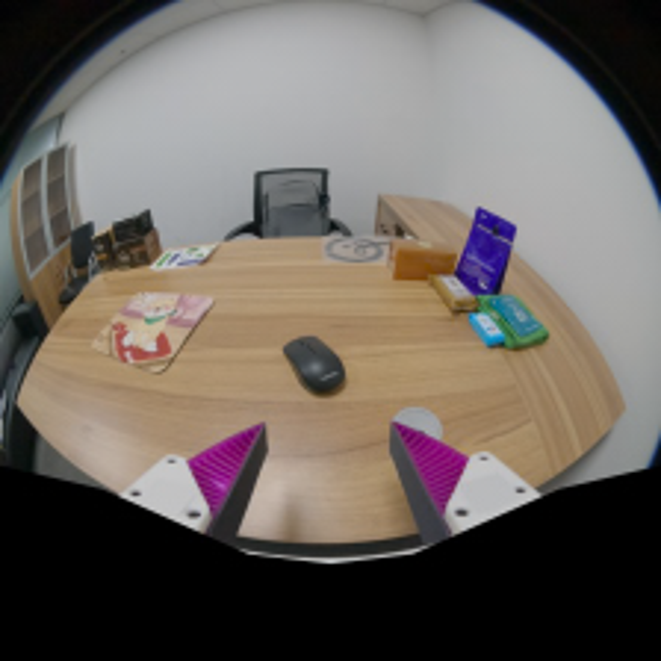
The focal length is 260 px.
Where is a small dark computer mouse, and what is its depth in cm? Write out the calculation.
Pixel: (317, 367)
Endpoints: (300, 376), (327, 349)
Span in pixels = sqrt((327 - 300)^2 + (376 - 349)^2) = 38 px
Actual span ≈ 5.2 cm
Distance from the camera = focal length * actual span / span in pixels = 260 * 5.2 / 38 = 35.6 cm
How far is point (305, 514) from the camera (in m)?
0.216
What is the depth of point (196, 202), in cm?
158.1
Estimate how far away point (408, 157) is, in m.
1.437
